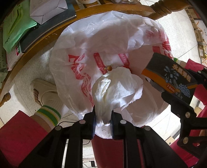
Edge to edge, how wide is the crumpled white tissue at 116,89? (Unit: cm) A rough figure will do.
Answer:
5
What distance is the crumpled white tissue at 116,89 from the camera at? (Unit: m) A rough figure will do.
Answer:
0.09
